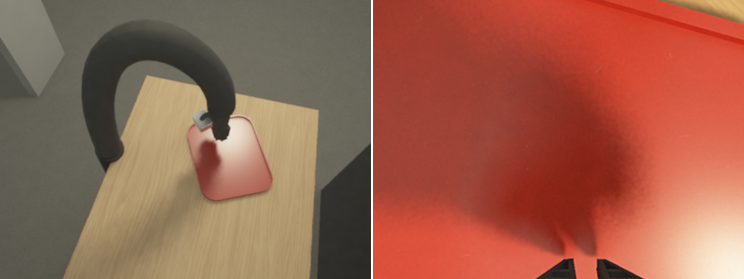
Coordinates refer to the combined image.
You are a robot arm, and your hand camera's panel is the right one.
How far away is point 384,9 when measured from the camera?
0.472 feet

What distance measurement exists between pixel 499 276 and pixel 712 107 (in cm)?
9.0

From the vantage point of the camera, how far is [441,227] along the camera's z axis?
15.2 centimetres

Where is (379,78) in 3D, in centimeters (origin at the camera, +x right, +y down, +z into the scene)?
(-5.8, -2.0, 14.6)

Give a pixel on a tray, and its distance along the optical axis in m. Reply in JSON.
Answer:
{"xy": [526, 143], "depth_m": 0.148}

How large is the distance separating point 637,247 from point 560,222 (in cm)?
2.7

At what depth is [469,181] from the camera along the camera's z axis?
5.91 inches

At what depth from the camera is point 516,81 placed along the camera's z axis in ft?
0.478

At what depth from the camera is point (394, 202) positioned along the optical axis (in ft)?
0.497

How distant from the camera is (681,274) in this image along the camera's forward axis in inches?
6.00

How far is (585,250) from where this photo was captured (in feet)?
0.499

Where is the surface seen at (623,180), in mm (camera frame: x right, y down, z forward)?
(21, 13, 149)

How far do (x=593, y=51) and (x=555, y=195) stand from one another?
0.048 meters

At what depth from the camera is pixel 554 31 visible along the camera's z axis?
0.144 metres
